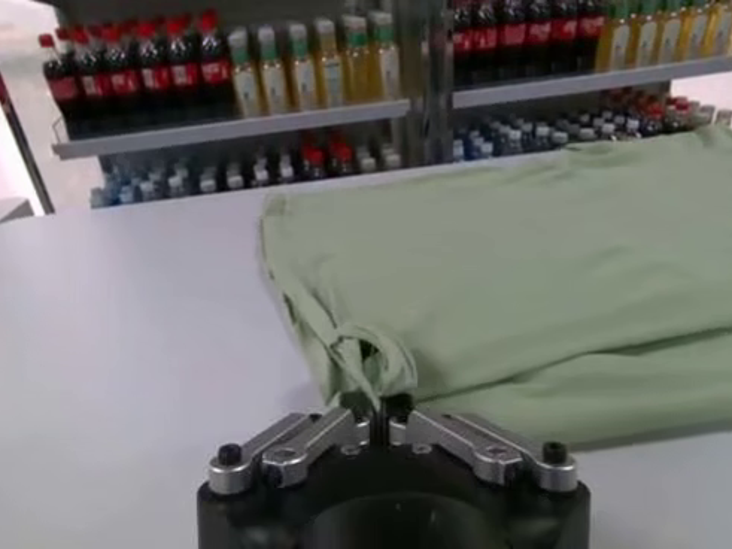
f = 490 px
The range from the camera to the spot at (264, 33) is 1.17 metres.
The photo places the spot at (23, 267) at a depth of 0.39 metres.
Along the camera's viewing axis, the spot at (704, 54) is 1.36 metres out.
The spot at (23, 143) and the spot at (488, 72) sit about 1.14 metres from each other.
